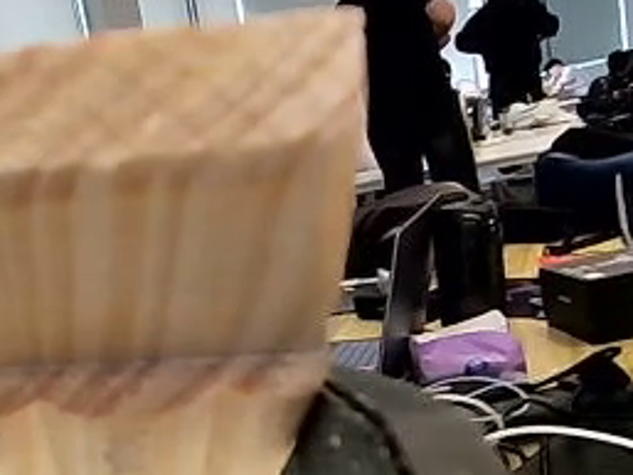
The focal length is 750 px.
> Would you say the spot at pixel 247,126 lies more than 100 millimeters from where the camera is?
no
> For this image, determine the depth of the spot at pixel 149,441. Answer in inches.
3.3 inches
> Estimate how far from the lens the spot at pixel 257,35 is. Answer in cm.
8.1 centimeters
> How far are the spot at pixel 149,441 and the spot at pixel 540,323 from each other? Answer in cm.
123.3 centimeters
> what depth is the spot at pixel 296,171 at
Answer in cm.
7.8 centimeters
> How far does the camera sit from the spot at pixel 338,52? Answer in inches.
3.2 inches
